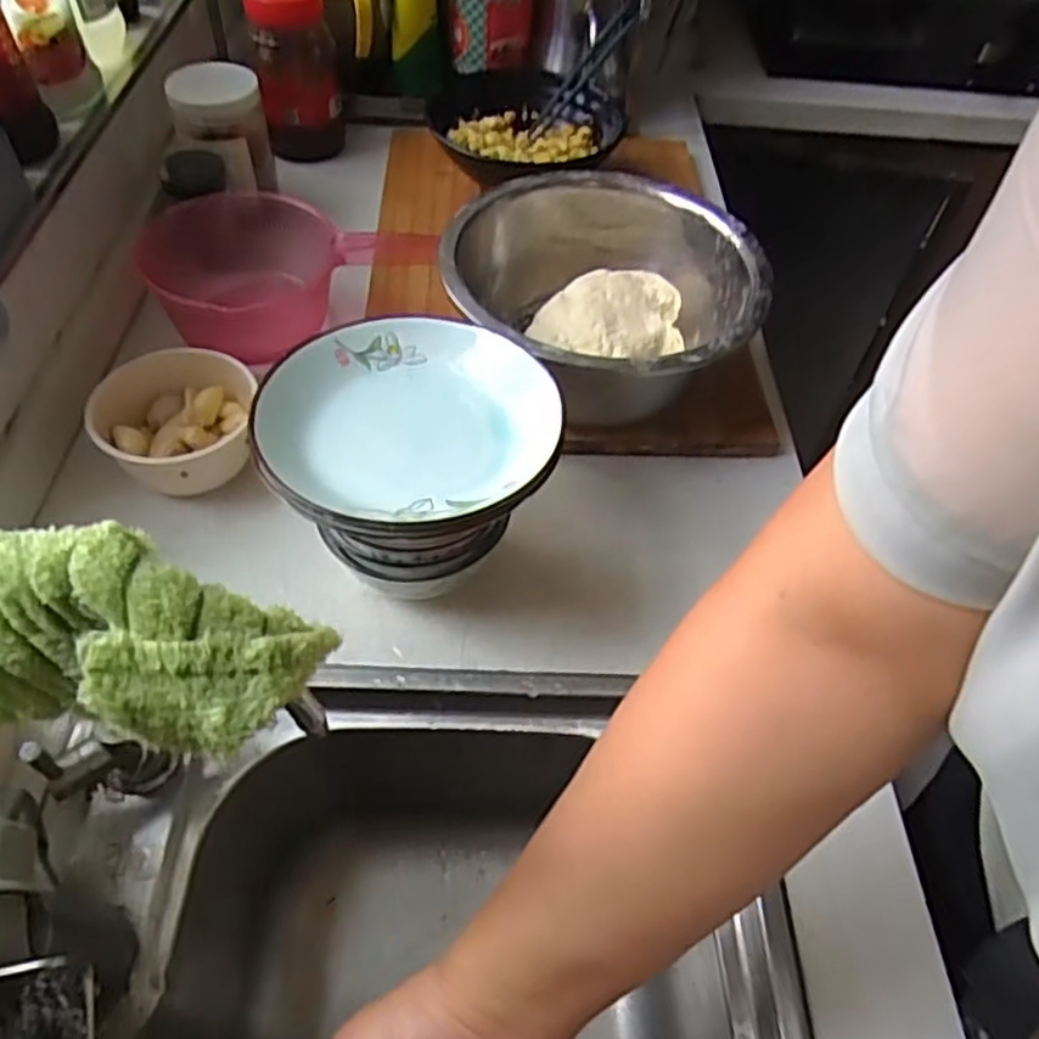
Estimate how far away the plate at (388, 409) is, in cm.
46.6
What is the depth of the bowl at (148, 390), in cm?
58.0
